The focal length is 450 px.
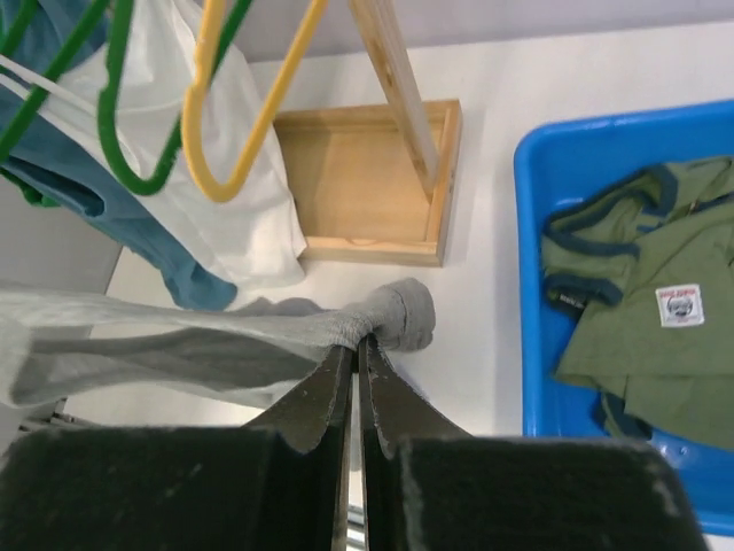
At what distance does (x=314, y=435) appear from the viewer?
2.75 inches

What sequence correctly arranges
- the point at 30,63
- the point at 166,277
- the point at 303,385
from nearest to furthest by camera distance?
the point at 303,385, the point at 30,63, the point at 166,277

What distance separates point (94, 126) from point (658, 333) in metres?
0.621

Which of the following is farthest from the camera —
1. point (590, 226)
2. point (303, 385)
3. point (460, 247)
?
point (460, 247)

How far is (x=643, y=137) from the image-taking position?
478 mm

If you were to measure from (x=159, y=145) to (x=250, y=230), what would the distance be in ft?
0.610

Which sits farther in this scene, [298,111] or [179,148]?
[298,111]

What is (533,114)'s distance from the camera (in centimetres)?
64.8

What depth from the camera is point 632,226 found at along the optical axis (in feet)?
1.738

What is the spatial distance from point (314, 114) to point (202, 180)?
0.479m

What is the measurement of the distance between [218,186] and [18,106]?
27.6 centimetres

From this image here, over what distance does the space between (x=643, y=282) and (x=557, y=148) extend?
0.587 ft

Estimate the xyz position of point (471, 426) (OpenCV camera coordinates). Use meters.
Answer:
(0.126, 0.177, 0.539)

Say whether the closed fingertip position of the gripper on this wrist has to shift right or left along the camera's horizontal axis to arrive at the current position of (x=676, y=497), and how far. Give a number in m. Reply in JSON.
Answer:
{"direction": "right", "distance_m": 0.026}

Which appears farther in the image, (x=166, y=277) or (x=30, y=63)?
(x=166, y=277)

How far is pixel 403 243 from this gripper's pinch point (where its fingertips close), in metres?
0.449

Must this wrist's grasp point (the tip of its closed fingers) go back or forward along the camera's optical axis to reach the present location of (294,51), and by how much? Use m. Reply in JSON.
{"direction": "forward", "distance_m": 0.174}

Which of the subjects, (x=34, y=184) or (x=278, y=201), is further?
(x=278, y=201)

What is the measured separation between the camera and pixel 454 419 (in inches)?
21.59

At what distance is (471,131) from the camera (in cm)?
67.2

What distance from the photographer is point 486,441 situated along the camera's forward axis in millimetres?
34

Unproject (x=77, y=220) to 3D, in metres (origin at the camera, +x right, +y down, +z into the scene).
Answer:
(-0.525, -0.106, 0.807)

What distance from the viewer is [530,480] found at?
0.032 meters

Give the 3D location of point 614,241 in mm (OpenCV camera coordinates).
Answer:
(297, -45, 535)

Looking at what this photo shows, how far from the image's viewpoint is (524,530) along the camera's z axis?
1.17 inches

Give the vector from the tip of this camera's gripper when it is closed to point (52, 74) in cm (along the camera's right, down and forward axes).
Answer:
(-28.0, -20.5, 25.2)

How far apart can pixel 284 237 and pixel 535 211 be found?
1.104 feet
